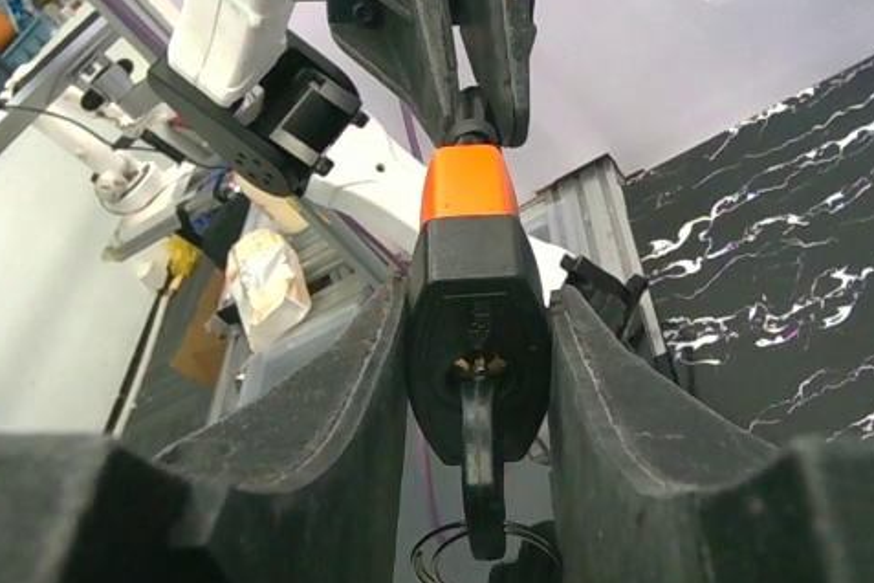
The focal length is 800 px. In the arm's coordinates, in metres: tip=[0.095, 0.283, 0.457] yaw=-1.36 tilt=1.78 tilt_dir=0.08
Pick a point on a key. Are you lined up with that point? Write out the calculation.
Key: at (479, 455)
Going straight down, the gripper lands: below the picture
Error right in the picture ≈ 0.006 m
Error up in the picture ≈ -0.038 m, ignoring height (the point only appears above the landing spot because of the viewpoint)
Picture right, in the arm's axes = (cos(yaw), sin(yaw)) = (cos(-1.36), sin(-1.36)) = (0.209, -0.978)
Picture up, in the arm's axes = (-sin(yaw), cos(yaw)) = (0.978, 0.209)
Move = error right × picture right + error up × picture up = 0.006 × (0.209, -0.978) + (-0.038) × (0.978, 0.209) = (-0.036, -0.014) m
New position = tip + move = (0.095, 0.283) + (-0.036, -0.014) = (0.059, 0.269) m
Distance to move = √((-0.036)² + (-0.014)²) = 0.039 m
Lined up (within 0.02 m)? 0.039 ≥ 0.02, so no
